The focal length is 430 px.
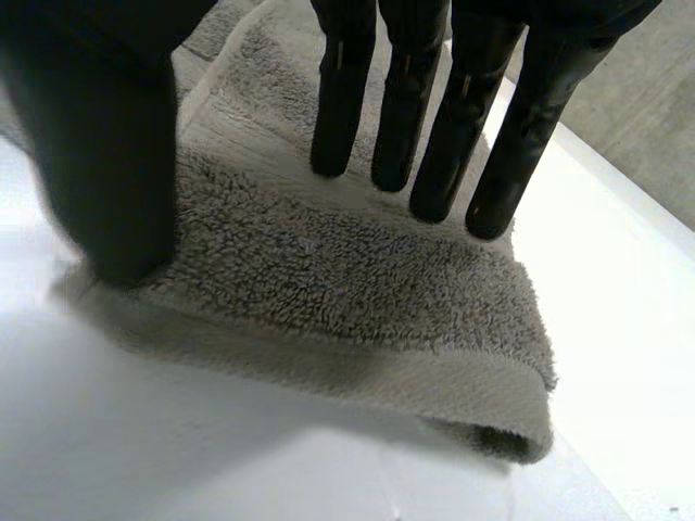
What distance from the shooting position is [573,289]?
0.766 ft

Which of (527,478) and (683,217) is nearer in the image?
(527,478)

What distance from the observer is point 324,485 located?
9.9cm

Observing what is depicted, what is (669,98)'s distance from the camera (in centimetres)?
53.7

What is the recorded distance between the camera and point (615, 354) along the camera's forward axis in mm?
207

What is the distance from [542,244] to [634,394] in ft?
0.310

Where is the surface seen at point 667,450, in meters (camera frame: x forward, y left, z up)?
(0.173, -0.132, -0.079)

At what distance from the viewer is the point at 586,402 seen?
170 mm

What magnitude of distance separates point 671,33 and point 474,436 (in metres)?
0.635

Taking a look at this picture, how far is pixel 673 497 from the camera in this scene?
0.155 meters

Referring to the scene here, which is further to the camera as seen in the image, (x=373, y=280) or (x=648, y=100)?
(x=648, y=100)

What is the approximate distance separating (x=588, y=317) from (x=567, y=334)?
0.030m

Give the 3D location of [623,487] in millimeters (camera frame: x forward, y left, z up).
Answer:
(147, -97, -80)

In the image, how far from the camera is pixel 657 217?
483mm

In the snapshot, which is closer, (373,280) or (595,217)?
(373,280)

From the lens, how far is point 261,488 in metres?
0.093

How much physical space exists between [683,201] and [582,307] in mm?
456
